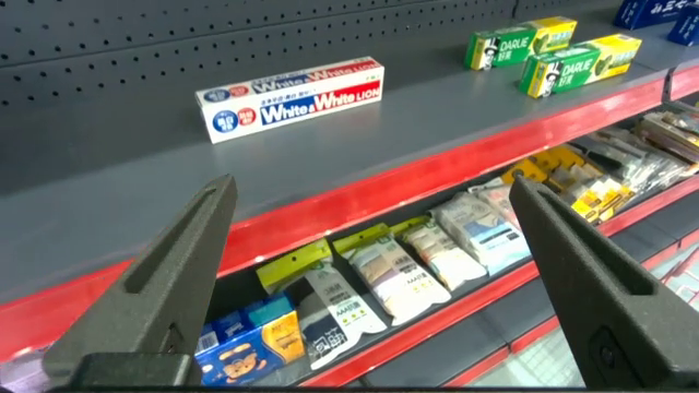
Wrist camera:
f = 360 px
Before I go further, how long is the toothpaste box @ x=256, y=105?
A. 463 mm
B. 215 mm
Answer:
B
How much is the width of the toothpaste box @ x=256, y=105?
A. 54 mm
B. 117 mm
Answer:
A
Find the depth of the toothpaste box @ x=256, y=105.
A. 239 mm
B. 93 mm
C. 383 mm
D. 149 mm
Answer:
C
